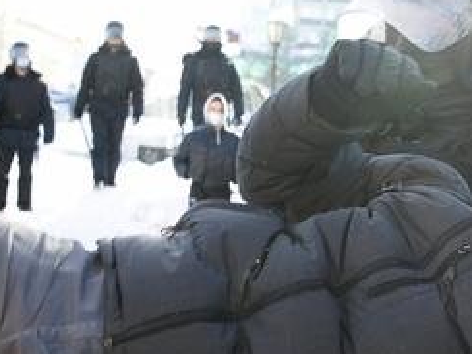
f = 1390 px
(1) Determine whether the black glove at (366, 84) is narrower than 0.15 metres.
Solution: yes
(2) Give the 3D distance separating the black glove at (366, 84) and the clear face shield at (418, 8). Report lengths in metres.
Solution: 0.68 metres
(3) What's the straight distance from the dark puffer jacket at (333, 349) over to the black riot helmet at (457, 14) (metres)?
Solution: 0.99 metres
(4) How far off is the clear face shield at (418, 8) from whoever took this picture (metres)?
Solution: 2.48 metres
